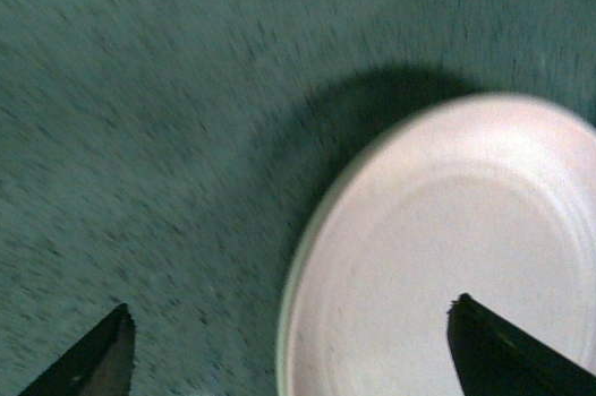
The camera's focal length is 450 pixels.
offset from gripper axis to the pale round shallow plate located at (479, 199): right: 11.1 centimeters, down: 3.6 centimeters
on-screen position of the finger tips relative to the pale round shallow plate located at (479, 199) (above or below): below
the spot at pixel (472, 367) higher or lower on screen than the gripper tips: lower
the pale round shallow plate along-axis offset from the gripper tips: 12.7 centimeters
